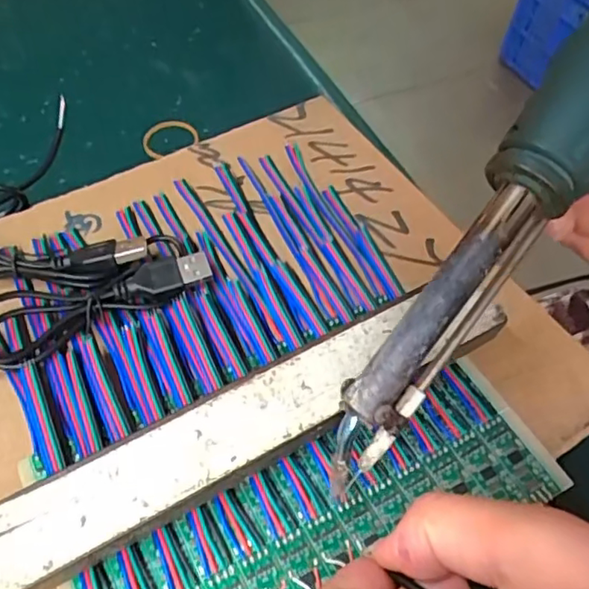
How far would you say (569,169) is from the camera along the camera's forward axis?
0.569ft

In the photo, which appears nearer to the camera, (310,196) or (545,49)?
(310,196)

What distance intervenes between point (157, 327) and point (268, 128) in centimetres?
13.4

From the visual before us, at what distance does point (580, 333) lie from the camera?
0.348m

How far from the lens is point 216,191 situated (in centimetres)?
28.0

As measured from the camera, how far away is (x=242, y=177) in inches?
11.21

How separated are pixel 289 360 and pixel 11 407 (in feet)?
0.337

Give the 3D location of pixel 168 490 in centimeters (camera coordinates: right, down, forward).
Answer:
(-3.8, 6.0, 17.6)

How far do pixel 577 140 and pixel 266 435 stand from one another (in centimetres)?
12.6

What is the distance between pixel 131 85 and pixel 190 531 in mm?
296

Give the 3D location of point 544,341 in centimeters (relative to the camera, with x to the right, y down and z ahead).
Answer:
(9.8, 1.8, 23.5)

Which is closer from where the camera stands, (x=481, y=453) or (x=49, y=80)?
(x=481, y=453)

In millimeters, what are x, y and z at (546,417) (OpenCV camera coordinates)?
(93, 45, 220)

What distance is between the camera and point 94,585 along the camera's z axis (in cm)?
17.5

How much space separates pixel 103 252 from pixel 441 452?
0.493 ft

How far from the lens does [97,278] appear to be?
9.16 inches

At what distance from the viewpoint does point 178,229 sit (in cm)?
26.0

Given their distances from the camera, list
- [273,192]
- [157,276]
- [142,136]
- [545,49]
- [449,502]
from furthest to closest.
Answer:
[545,49] > [142,136] > [273,192] > [157,276] > [449,502]

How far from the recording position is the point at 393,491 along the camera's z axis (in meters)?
0.199

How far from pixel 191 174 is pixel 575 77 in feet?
0.558

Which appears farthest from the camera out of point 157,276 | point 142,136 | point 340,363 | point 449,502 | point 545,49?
point 545,49

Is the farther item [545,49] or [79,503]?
[545,49]

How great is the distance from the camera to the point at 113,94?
0.376 m
